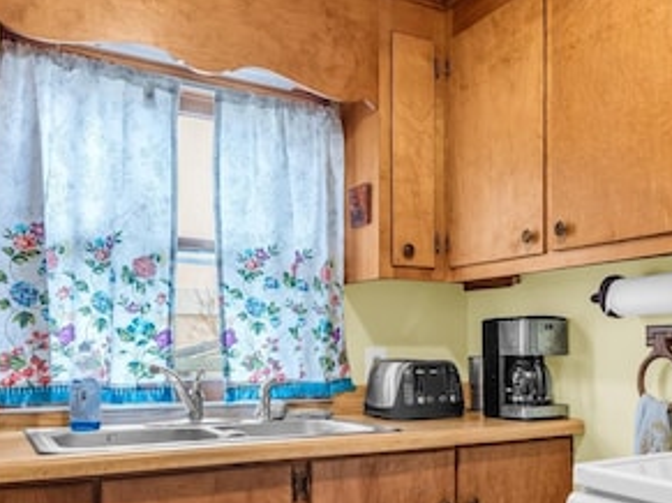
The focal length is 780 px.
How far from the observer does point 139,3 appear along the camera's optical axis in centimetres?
220

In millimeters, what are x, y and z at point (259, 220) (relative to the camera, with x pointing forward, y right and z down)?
(2528, -219, -86)

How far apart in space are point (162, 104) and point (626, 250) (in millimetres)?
1404

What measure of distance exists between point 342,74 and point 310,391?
0.97 metres

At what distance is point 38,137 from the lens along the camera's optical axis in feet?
7.61

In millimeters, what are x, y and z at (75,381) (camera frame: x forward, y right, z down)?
(2193, -670, 355)

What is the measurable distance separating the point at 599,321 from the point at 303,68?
1119 mm

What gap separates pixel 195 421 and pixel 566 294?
115cm

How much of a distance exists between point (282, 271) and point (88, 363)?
619 millimetres

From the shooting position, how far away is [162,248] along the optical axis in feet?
7.85

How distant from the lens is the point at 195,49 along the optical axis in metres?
2.24

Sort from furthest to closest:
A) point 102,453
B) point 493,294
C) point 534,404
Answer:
point 493,294 > point 534,404 > point 102,453

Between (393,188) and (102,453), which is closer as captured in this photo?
(102,453)

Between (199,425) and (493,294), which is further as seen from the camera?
(493,294)

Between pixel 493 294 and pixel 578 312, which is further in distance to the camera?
pixel 493 294

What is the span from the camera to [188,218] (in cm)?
250

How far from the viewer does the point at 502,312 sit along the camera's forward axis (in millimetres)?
2606

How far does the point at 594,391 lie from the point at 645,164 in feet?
2.46

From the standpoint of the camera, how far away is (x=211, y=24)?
2.26m

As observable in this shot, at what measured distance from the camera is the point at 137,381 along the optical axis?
91.4 inches

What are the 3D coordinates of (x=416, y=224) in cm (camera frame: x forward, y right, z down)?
(246, 26, -8)

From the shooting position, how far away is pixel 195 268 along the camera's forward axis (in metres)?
2.49

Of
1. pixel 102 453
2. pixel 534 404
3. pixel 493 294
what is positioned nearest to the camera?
pixel 102 453
